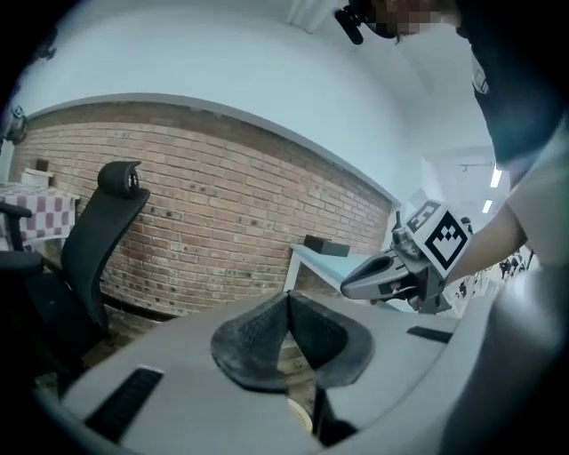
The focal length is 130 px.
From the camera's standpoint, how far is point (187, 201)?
2.123 feet

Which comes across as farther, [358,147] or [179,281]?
[358,147]

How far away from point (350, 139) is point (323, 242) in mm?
811

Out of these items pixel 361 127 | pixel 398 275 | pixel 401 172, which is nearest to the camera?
pixel 398 275

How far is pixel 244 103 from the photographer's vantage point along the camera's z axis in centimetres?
56.7

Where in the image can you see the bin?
[300, 413]

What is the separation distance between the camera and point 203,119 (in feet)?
1.977

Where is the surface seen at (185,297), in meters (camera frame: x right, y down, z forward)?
(-0.653, 0.465, 0.685)

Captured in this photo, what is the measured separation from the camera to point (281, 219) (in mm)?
877

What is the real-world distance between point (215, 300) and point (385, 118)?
229.1cm

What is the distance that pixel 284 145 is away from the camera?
819 mm

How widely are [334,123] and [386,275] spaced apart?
1.052 metres

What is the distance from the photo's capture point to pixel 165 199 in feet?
1.957

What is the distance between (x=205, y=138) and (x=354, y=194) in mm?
1198

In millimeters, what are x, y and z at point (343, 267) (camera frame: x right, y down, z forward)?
(276, 202, 607)

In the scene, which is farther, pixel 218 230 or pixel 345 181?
pixel 345 181

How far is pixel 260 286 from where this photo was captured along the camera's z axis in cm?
87.7

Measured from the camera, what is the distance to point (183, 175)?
62.0 centimetres
